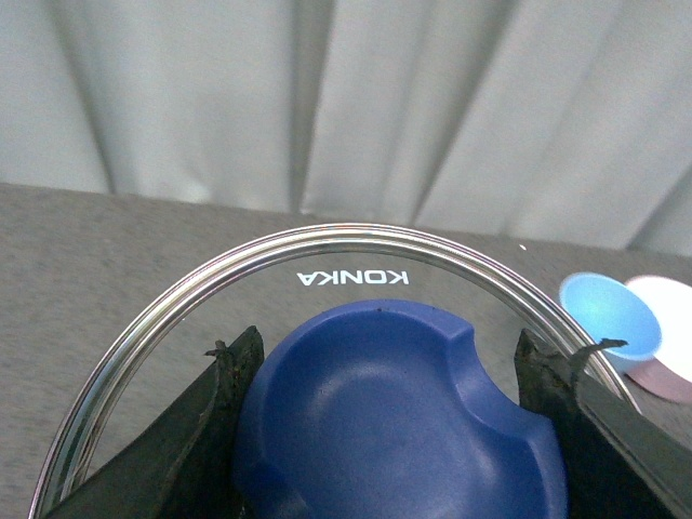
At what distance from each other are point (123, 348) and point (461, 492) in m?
0.105

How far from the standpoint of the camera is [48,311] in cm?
33.6

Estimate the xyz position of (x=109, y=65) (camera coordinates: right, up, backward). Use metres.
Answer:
(-0.195, 0.167, -0.355)

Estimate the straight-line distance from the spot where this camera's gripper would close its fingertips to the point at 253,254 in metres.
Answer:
0.069

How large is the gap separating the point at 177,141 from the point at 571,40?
1.107 feet

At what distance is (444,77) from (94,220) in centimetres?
34.4

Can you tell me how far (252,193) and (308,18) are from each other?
17.3 cm

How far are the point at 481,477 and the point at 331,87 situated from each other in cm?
31.4

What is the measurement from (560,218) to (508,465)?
451 mm

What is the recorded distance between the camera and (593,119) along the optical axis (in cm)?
38.5

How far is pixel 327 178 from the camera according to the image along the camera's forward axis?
0.416 metres

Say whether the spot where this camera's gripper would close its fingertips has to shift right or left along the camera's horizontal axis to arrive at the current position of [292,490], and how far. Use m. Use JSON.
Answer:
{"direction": "left", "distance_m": 0.019}

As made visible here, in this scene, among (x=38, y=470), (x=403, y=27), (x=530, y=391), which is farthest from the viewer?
(x=403, y=27)

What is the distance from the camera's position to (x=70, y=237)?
388mm

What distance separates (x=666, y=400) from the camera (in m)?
0.371

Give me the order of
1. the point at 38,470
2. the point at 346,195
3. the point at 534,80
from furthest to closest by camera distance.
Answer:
the point at 346,195 > the point at 534,80 > the point at 38,470

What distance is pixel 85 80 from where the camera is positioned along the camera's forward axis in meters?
0.365

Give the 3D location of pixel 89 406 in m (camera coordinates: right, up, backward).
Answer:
(-0.073, -0.040, -0.122)

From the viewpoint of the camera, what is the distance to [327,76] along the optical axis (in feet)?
1.072

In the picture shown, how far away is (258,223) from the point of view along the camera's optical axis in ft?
1.439

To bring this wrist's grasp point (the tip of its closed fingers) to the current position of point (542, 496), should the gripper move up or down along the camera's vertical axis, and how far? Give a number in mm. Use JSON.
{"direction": "down", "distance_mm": 20}

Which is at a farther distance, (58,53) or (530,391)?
(58,53)

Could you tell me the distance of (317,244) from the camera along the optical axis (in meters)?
0.155

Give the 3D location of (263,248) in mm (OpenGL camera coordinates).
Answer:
(-29, 6, -153)

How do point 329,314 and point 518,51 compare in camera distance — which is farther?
point 518,51

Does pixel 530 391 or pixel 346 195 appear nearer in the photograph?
pixel 530 391

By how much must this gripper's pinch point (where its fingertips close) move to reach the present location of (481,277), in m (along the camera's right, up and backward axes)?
(0.038, 0.015, -0.051)
